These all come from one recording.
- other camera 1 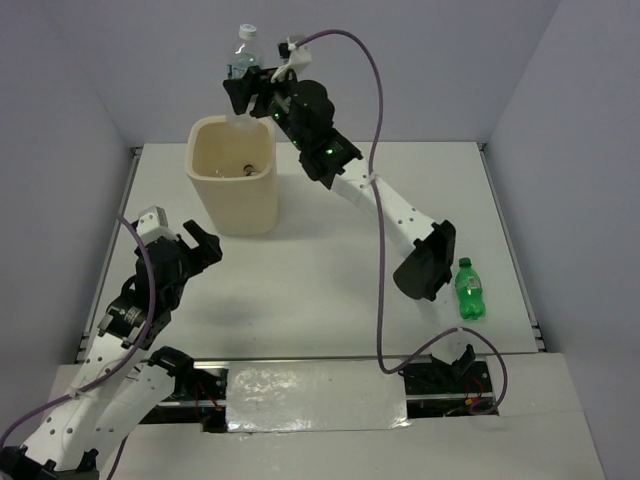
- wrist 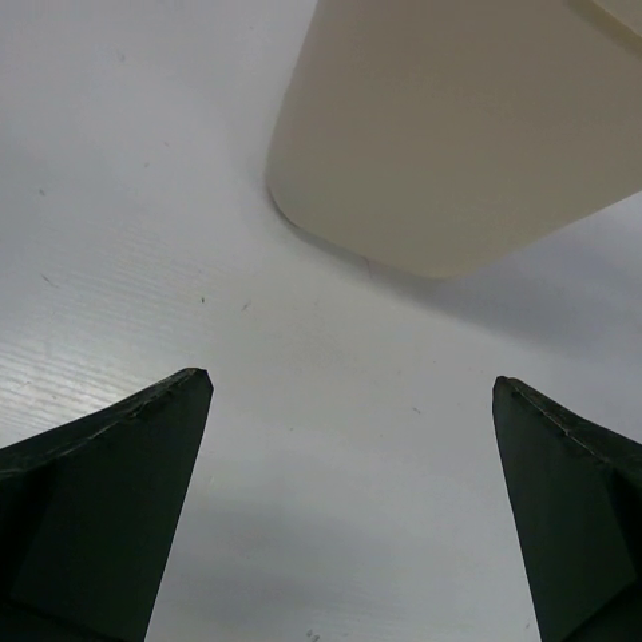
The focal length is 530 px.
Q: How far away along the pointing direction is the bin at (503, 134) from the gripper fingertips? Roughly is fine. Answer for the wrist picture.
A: 13 centimetres.
